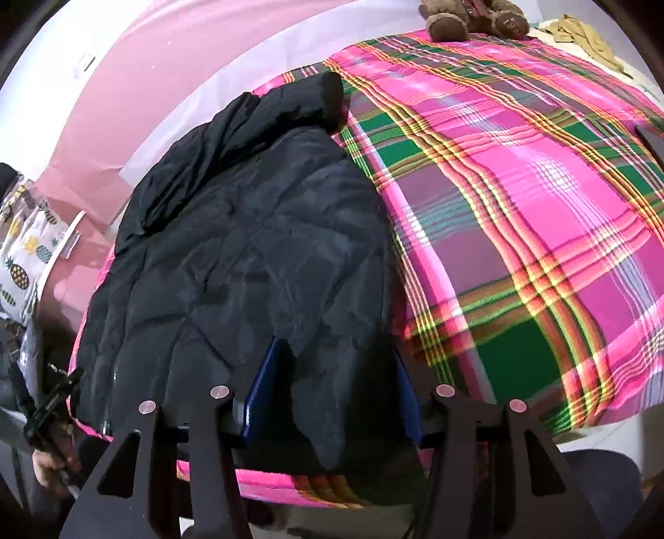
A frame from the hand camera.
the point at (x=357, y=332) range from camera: 4 in.
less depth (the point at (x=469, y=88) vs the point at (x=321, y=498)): The point at (x=321, y=498).
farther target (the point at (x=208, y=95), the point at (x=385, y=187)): The point at (x=208, y=95).
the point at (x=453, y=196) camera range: 6 in.
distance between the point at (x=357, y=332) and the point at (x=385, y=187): 5 in.
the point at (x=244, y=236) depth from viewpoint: 7 in.
